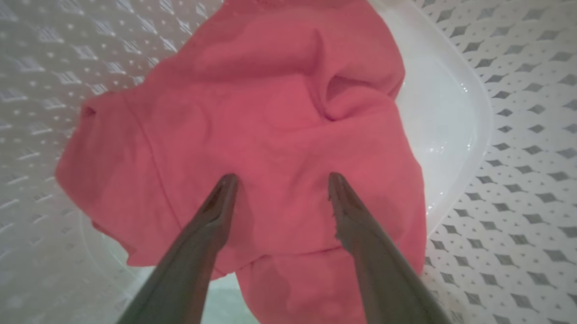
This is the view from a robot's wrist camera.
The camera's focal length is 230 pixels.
- Find out if the spot at (33, 229) is farther than 5 centimeters from the camera
- yes
- Of the spot at (532, 98) and the spot at (485, 121), which lies nearer to the camera? Reply in plain English.
- That's the spot at (532, 98).
- What's the length of the vector from the spot at (532, 98) to the spot at (33, 229)? Reply in plain English.
- Looks like 23.6 centimeters.
- What's the range from the camera to the spot at (430, 29)? Reply in plain English.
- It's roughly 11.6 centimeters from the lens.
- Estimate the camera's range to the spot at (535, 264). Reply in plain English.
- It's about 10.7 centimeters away.
